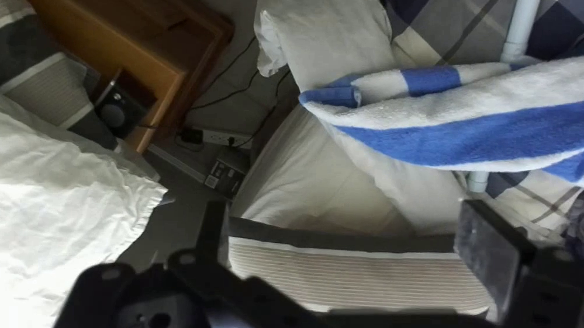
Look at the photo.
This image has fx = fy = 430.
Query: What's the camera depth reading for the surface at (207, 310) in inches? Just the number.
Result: 3.8
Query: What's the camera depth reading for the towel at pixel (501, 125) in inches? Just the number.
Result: 24.0
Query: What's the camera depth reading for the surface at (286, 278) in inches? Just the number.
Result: 27.4
